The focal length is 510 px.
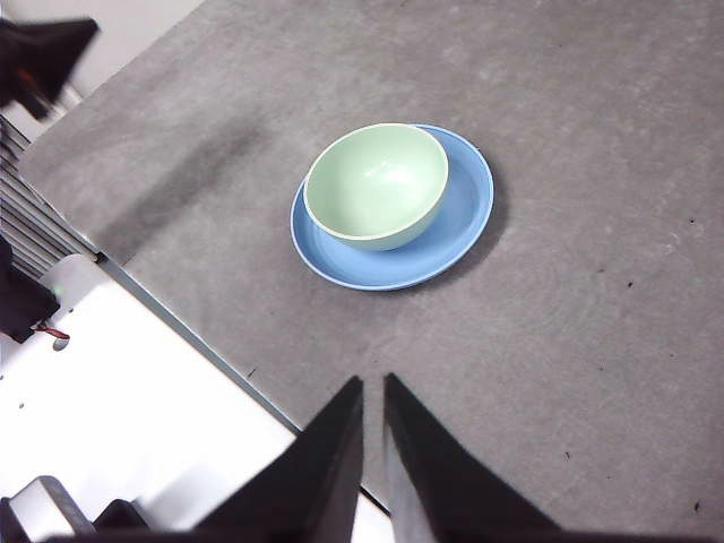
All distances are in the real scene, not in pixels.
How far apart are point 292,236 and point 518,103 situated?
279 mm

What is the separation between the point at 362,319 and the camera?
0.457 metres

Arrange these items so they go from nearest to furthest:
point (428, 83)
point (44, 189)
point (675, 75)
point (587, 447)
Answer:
1. point (587, 447)
2. point (675, 75)
3. point (428, 83)
4. point (44, 189)

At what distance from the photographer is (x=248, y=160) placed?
0.604 meters

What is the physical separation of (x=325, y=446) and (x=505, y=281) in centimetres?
37.4

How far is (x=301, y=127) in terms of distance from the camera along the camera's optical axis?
0.612 metres

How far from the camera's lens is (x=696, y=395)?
0.360m

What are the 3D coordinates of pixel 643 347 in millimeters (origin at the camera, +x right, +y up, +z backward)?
(204, -59, -385)

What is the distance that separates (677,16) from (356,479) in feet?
2.107

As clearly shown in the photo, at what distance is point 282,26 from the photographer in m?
0.731

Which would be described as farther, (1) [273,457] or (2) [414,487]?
(1) [273,457]

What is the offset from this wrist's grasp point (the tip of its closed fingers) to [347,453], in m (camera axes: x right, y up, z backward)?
(-0.005, -0.003, 0.031)

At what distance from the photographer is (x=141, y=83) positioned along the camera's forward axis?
74.4 centimetres

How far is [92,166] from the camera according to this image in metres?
0.669

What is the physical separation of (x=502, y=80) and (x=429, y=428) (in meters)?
0.547

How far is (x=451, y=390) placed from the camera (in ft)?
1.323

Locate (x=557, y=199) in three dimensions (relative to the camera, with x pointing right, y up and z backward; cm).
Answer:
(17.1, 6.5, -47.0)

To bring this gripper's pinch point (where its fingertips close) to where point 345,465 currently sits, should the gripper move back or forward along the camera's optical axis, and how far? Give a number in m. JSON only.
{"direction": "back", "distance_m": 0.033}

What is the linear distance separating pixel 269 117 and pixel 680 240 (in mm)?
466

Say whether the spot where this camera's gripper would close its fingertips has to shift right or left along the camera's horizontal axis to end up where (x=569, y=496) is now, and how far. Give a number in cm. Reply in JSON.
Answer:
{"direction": "right", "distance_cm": 13.4}

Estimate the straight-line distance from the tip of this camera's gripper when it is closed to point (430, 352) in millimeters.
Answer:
307

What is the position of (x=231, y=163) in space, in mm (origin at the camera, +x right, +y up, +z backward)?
(-166, 127, -608)

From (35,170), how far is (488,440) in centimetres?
68.2

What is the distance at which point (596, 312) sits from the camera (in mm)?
407

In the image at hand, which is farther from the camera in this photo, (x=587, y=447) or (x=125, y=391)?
(x=125, y=391)

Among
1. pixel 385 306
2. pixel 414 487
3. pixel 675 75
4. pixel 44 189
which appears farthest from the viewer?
pixel 44 189

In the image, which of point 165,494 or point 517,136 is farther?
point 517,136
